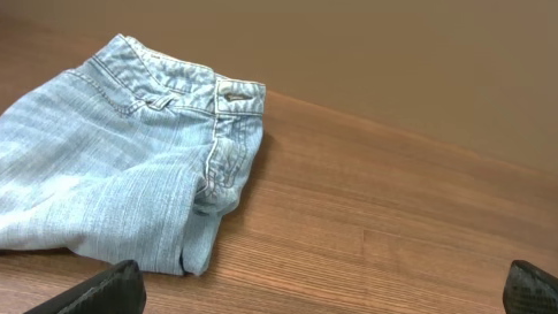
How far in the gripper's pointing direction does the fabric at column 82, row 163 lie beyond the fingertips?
0.205 meters.

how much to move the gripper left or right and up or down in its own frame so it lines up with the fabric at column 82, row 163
Left: 0.208 meters / down: 0.079 meters.

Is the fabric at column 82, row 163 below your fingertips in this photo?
No.

